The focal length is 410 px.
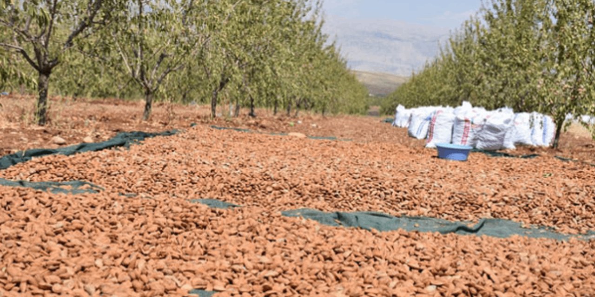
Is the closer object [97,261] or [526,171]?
[97,261]

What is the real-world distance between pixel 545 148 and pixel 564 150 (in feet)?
1.41

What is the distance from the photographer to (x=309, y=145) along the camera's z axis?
877cm

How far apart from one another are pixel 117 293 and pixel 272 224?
1523 mm

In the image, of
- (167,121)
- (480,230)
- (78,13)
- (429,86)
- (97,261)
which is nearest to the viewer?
(97,261)

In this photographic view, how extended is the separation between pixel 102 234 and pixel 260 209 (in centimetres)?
144

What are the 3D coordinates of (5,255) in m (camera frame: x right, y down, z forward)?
(-1.97, 0.72, 2.80)

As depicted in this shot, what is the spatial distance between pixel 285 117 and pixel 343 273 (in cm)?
1623

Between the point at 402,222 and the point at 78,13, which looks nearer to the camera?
the point at 402,222

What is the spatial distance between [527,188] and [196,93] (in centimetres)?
1999

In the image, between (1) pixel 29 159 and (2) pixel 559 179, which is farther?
(2) pixel 559 179

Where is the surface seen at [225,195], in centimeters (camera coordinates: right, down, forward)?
(-86, 56, 496)

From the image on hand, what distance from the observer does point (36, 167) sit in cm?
511

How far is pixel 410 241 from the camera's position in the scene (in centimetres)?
352

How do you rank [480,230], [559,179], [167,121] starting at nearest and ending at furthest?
[480,230] < [559,179] < [167,121]

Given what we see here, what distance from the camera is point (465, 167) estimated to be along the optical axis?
23.4ft

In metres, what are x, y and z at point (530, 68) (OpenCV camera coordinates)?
(5.69, -1.96, 10.15)

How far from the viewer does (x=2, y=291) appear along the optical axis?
7.86 ft

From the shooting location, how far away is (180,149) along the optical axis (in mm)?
6836

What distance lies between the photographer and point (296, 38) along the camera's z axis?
53.5ft

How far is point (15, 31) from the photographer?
7.62 m

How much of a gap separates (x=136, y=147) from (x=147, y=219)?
3.46 metres

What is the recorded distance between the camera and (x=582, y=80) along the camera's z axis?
834 centimetres
